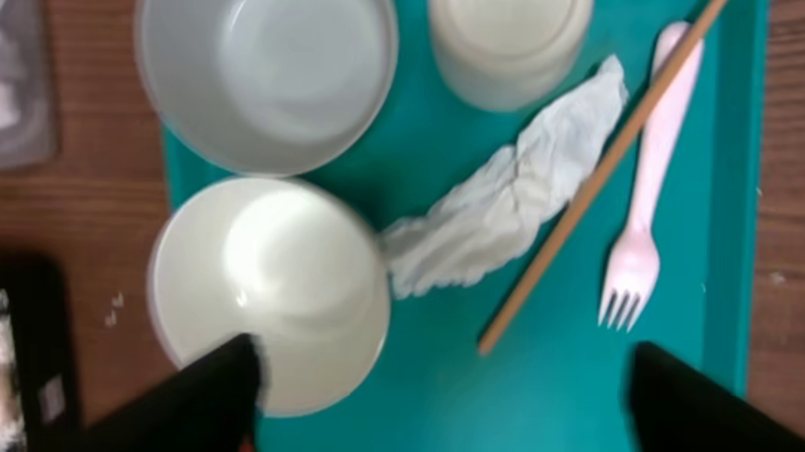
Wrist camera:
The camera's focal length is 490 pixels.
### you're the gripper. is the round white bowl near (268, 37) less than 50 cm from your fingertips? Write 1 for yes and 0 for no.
1

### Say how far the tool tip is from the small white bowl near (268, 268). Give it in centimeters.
20.3 cm

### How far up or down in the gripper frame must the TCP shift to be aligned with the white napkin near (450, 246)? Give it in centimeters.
down by 6.2 cm

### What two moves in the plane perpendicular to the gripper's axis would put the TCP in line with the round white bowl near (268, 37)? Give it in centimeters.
left by 9.4 cm / up by 3.2 cm

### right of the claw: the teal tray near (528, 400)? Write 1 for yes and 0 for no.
1

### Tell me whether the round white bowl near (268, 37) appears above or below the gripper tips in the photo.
above

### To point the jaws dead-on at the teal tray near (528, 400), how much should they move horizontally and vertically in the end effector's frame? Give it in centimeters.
right by 4.7 cm / down by 15.5 cm

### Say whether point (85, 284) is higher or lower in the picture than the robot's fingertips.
higher

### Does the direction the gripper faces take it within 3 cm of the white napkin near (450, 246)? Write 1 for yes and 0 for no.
0

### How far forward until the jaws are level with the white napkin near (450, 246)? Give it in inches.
5.4 in

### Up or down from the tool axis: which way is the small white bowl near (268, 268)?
down

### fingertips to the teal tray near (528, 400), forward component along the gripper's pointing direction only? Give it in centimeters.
12.1 cm

